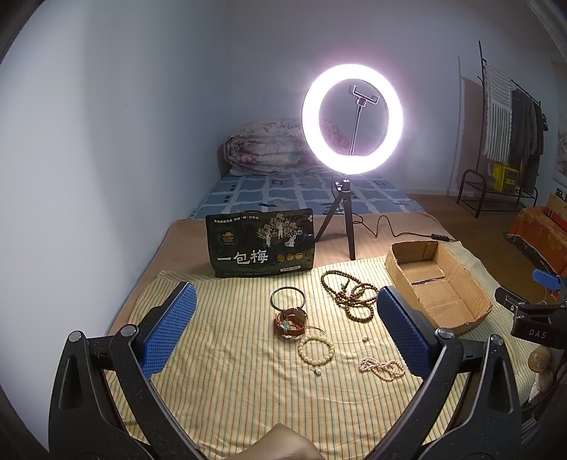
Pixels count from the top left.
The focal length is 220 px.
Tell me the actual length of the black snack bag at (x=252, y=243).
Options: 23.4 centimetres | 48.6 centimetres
23.4 centimetres
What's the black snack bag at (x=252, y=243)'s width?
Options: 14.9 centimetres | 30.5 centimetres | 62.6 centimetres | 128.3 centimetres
14.9 centimetres
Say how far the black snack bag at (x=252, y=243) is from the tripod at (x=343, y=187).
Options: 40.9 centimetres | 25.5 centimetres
25.5 centimetres
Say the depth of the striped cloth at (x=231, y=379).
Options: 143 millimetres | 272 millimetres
272 millimetres
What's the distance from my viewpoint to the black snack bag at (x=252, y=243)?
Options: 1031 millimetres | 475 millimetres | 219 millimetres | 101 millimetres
475 millimetres
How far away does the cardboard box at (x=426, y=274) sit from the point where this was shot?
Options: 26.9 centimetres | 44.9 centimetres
44.9 centimetres
